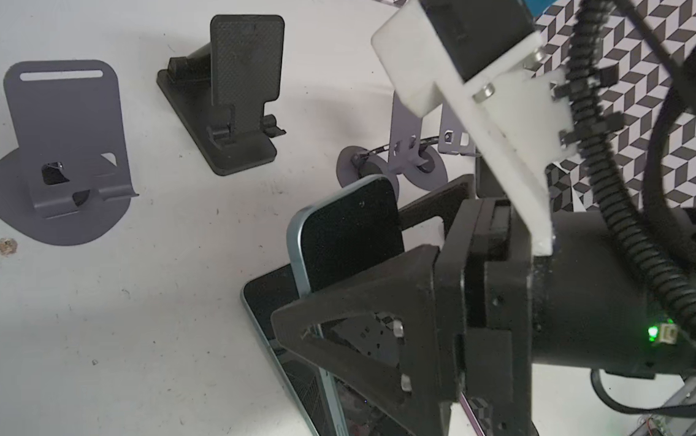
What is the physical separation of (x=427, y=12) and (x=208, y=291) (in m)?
0.267

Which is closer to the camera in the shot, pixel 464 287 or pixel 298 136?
pixel 464 287

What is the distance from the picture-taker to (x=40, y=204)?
267 millimetres

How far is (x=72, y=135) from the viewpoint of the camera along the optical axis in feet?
0.875

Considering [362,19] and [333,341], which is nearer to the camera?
[333,341]

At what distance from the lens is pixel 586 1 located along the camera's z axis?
0.415 feet

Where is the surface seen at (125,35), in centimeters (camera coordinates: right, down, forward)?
(-21.6, -16.3, 42.7)

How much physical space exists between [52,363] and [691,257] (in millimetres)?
328

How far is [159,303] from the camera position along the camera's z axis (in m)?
0.309

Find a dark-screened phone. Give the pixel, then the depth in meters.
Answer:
[348,237], 0.176 meters

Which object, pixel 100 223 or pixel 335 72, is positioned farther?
pixel 335 72

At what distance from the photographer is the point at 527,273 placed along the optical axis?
11.3cm

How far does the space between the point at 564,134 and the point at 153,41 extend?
427 millimetres

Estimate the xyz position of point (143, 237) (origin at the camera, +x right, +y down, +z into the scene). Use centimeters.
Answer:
(-16.0, 1.7, 33.0)

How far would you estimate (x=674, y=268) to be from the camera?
0.112 m

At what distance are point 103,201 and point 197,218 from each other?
0.070 metres

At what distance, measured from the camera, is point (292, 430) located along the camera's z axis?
0.304 metres

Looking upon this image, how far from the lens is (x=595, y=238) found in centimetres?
13.2
